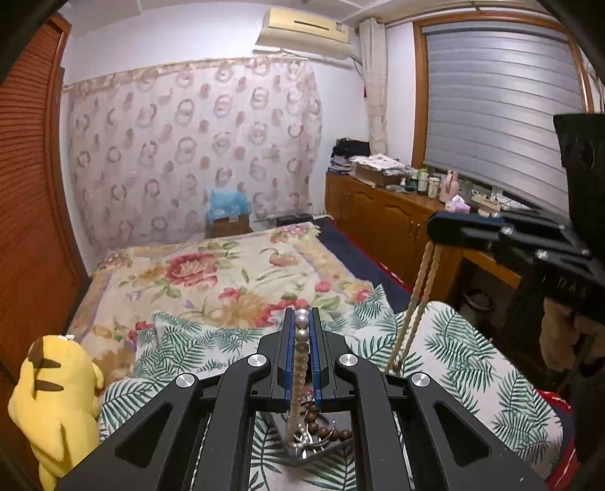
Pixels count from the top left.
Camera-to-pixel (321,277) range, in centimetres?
102.1 centimeters

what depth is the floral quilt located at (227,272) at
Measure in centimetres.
103.2 centimeters

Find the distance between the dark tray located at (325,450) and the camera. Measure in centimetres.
16.7 centimeters

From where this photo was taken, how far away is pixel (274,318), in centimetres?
77.8 centimeters

